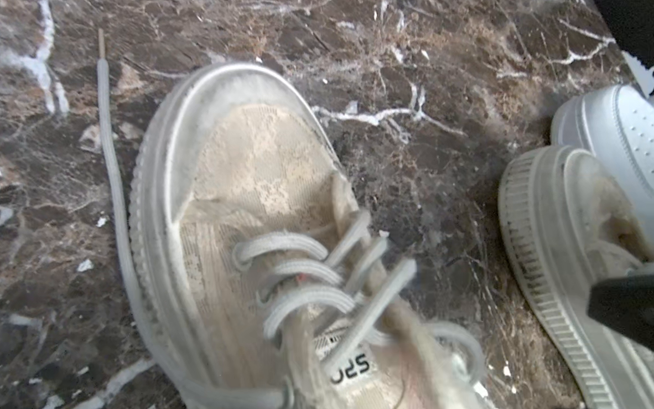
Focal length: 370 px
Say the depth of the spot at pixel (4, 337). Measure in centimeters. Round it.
12 centimeters

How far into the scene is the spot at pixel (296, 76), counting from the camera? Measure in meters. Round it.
0.25 meters

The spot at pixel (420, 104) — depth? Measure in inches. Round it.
12 inches

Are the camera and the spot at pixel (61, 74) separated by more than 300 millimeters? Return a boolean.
False

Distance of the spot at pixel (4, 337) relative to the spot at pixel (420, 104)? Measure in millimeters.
281 millimeters

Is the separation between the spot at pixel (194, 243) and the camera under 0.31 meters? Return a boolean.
True

